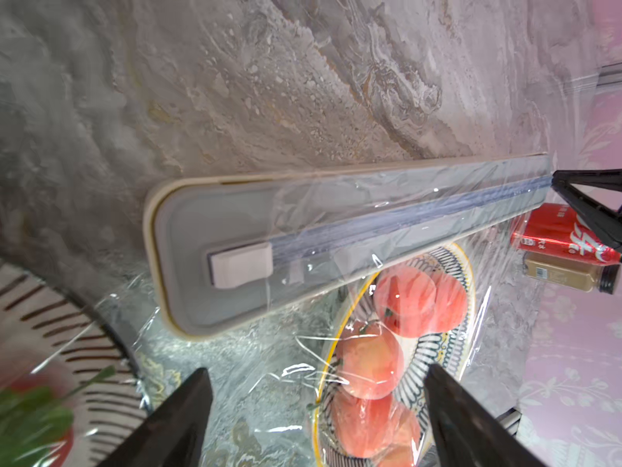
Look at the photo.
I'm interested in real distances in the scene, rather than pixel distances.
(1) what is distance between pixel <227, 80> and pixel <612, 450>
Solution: 85.1cm
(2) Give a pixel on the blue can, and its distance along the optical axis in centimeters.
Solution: I can't find the blue can in this picture.
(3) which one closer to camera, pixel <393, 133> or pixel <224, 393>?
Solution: pixel <224, 393>
